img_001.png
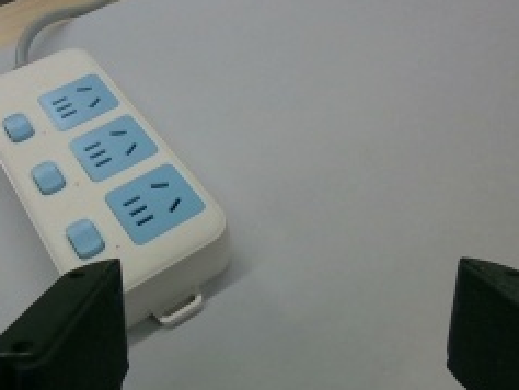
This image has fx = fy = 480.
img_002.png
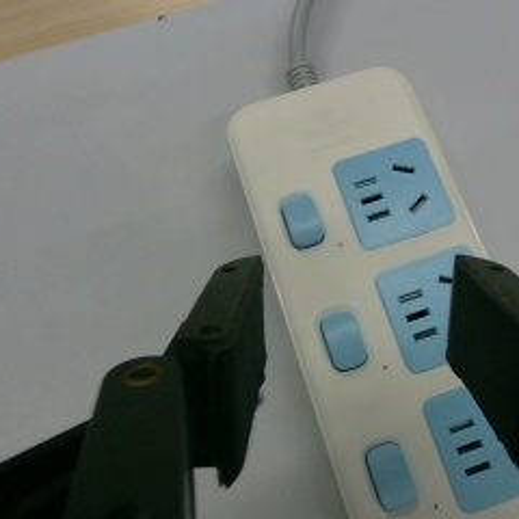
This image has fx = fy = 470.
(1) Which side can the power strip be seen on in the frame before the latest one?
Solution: left
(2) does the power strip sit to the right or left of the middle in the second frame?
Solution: right
